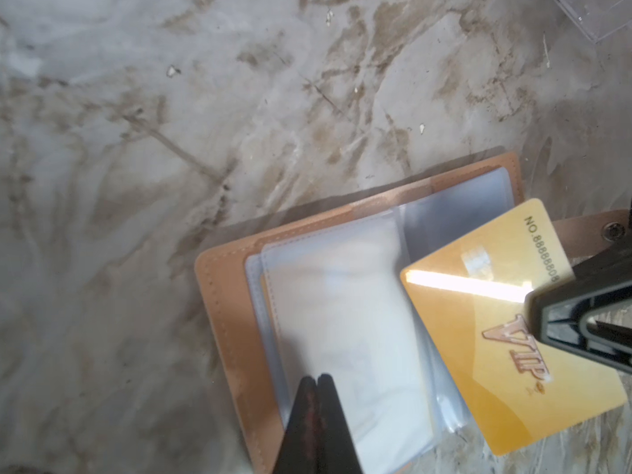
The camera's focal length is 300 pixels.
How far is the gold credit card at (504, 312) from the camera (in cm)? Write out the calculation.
Real size ≈ 8.5 cm
Edges: (467, 233), (561, 430)
Apparent size = √((561 - 467)² + (430 - 233)²) = 218 px
Depth = focal length · real size / apparent size = 300 · 8.5 / 218 = 11.7 cm
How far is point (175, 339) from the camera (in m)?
0.094
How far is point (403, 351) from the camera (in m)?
0.120
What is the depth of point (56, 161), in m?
0.083
